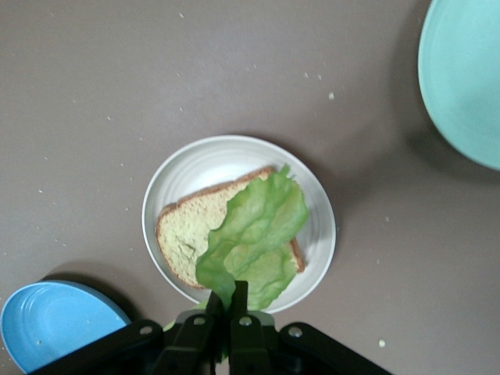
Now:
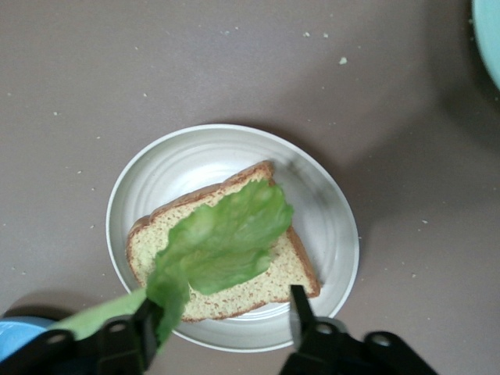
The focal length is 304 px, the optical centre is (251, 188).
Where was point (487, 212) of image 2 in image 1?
[433, 215]
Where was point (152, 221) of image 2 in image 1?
[179, 206]
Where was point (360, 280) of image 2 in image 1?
[337, 264]
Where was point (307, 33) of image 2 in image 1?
[306, 74]
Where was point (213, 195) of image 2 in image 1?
[228, 189]
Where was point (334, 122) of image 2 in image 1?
[323, 140]
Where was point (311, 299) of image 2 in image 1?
[297, 274]
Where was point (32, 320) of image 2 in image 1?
[70, 283]
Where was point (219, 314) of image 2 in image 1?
hidden
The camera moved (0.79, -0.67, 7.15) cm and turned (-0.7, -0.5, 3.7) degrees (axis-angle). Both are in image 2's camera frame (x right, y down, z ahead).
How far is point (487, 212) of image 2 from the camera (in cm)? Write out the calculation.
Same point in image 1: (433, 215)
Lens distortion: small
Corrected for the turn = (433, 215) rotated by (0.7, 0.5, -3.7) degrees = (438, 199)
Shift in x = 438 - 487 = -49 px
Pixels from centre = 438 - 251 = 187 px
Depth = (focal length * move right - pixels from centre * move ahead) / shift = (304 * 0.79 - 187 * 7.15) / (-49) = (240.16 - 1337.05) / (-49) = -1096.89 / (-49) = 22.4 cm
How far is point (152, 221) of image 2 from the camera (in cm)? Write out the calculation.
Same point in image 1: (179, 206)
Lens distortion: small
Corrected for the turn = (179, 206) rotated by (0.7, 0.5, -3.7) degrees = (183, 207)
Shift in x = 183 - 152 = 31 px
Pixels from centre = 183 - 251 = -68 px
Depth = (focal length * move right - pixels from centre * move ahead) / shift = (304 * 0.79 - (-68) * 7.15) / 31 = (240.16 - (-486.2)) / 31 = 726.36 / 31 = 23.4 cm
